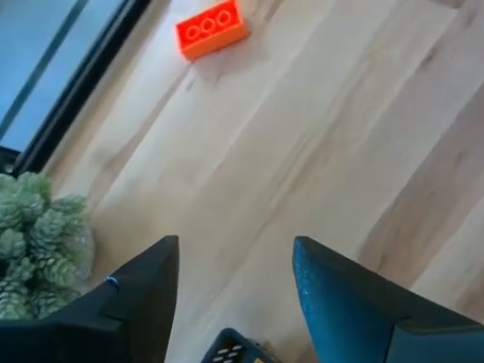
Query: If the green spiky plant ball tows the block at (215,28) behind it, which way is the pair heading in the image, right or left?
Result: left
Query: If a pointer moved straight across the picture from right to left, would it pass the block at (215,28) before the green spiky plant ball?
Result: yes
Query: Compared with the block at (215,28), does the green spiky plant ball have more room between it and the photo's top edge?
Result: yes
